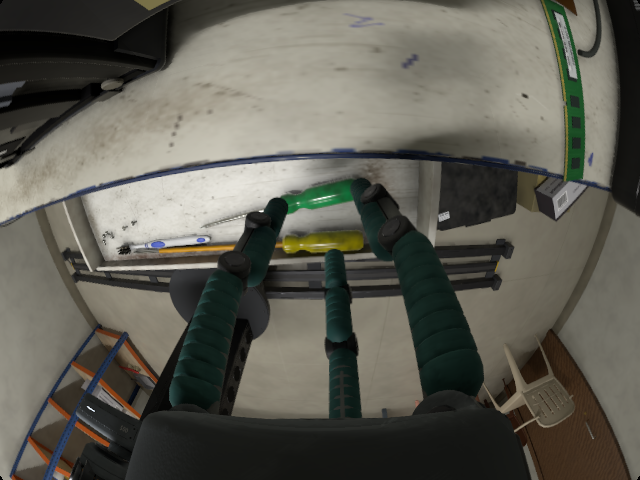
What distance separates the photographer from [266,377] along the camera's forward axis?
4.946ft

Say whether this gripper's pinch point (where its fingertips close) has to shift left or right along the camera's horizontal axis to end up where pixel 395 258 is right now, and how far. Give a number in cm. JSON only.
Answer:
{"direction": "right", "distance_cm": 2.3}

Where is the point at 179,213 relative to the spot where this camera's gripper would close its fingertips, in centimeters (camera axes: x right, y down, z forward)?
(-17.8, -2.4, 9.5)

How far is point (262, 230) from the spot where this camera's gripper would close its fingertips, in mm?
53

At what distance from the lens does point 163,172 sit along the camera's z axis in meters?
0.113

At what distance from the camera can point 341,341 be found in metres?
0.125

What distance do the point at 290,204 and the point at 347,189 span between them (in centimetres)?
5.8

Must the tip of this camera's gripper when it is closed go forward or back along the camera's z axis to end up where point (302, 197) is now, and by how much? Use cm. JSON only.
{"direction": "forward", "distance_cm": 6.5}

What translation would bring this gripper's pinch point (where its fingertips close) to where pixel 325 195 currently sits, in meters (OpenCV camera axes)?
(0.002, -0.033, 0.059)

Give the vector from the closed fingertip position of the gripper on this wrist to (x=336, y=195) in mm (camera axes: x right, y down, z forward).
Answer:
(12, -33, 57)

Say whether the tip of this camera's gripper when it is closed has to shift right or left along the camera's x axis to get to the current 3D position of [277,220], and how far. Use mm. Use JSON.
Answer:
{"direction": "left", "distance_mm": 29}

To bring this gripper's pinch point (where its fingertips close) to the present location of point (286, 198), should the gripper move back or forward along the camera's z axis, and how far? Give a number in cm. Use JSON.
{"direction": "forward", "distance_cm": 6.8}

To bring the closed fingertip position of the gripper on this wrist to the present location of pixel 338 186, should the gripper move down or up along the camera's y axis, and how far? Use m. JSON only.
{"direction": "up", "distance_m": 0.041}

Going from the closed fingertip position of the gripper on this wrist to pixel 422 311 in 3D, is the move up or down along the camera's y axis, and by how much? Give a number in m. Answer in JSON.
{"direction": "down", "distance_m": 0.028}

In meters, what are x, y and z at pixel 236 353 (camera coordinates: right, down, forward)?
(-0.285, 0.388, 0.722)

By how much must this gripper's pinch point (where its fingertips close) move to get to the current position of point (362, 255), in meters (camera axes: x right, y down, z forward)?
(0.043, 0.026, 0.091)

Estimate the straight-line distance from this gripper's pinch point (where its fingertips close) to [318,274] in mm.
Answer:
878

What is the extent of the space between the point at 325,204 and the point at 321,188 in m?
0.016

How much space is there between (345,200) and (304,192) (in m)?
0.041

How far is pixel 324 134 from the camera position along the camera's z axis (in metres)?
0.104
